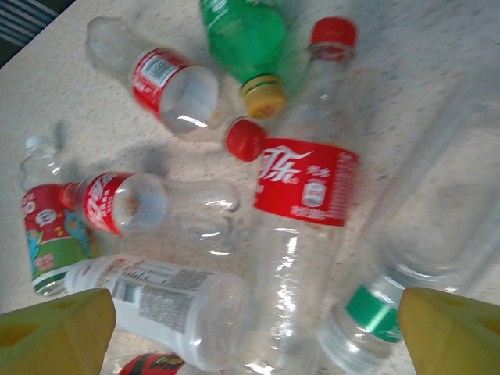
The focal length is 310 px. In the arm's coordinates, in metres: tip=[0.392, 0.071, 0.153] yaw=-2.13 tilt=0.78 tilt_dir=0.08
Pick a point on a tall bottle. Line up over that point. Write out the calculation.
Tall bottle: pixel (309, 159)
Where the gripper would land: (357, 263)
Offset right in the image ≈ -0.010 m
Offset up in the image ≈ 0.062 m
Image right, in the arm's axes = (cos(yaw), sin(yaw)) = (cos(-2.13), sin(-2.13)) = (-0.531, -0.848)
Image up, in the arm's axes = (-sin(yaw), cos(yaw)) = (0.848, -0.531)
Move = offset right × image right + offset up × image up = -0.010 × (-0.531, -0.848) + 0.062 × (0.848, -0.531) = (0.058, -0.024) m
New position = tip + move = (0.392, 0.071) + (0.058, -0.024) = (0.450, 0.047) m
Distance to move = √(0.058² + (-0.024)²) = 0.063 m
Lined up before the move (within 0.02 m)? 0.063 ≥ 0.02, so no
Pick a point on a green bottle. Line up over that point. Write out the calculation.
Green bottle: pixel (245, 29)
Where the gripper would land: (357, 263)
Offset right in the image ≈ -0.054 m
Offset up in the image ≈ 0.164 m
Image right, in the arm's axes = (cos(yaw), sin(yaw)) = (cos(-2.13), sin(-2.13)) = (-0.531, -0.848)
Image up, in the arm's axes = (-sin(yaw), cos(yaw)) = (0.848, -0.531)
Move = offset right × image right + offset up × image up = -0.054 × (-0.531, -0.848) + 0.164 × (0.848, -0.531) = (0.168, -0.041) m
New position = tip + move = (0.392, 0.071) + (0.168, -0.041) = (0.560, 0.030) m
Distance to move = √(0.168² + (-0.041)²) = 0.173 m
Lined up before the move (within 0.02 m)? 0.173 ≥ 0.02, so no
